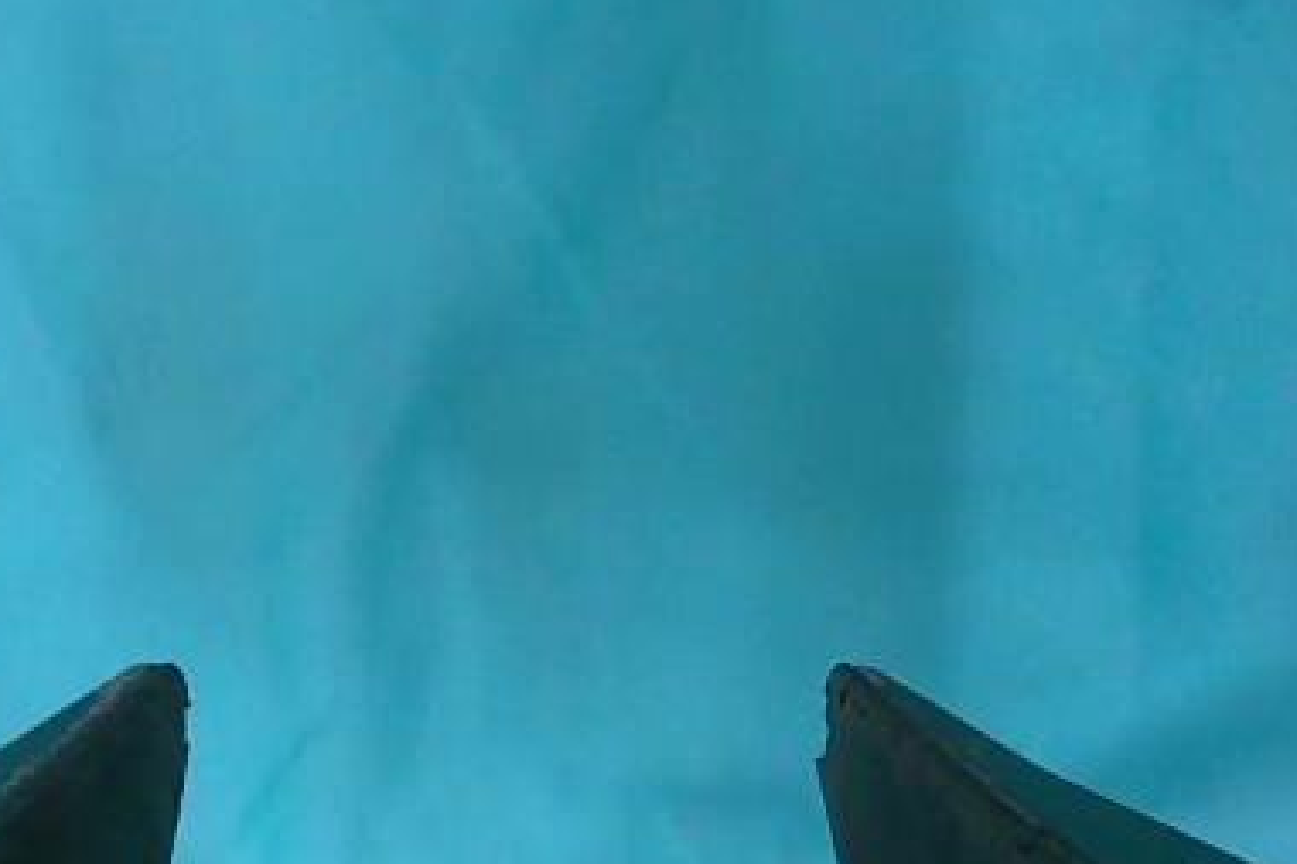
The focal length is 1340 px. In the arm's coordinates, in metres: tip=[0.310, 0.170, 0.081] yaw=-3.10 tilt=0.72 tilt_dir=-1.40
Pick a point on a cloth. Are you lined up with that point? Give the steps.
Cloth: at (503, 230)
Where the gripper would land, going straight down: (547, 581)
Gap right in the picture ≈ -0.007 m
Gap up in the picture ≈ 0.055 m
Picture right, in the arm's axes = (cos(yaw), sin(yaw)) = (cos(-3.10), sin(-3.10)) = (-0.999, -0.042)
Picture up, in the arm's axes = (-sin(yaw), cos(yaw)) = (0.042, -0.999)
Move = gap right × picture right + gap up × picture up = -0.007 × (-0.999, -0.042) + 0.055 × (0.042, -0.999) = (0.009, -0.055) m
Goal = tip + move = (0.310, 0.170) + (0.009, -0.055) = (0.319, 0.115) m
Length of the move = √(0.009² + (-0.055)²) = 0.056 m
Lined up (within 0.02 m)? 0.056 ≥ 0.02, so no
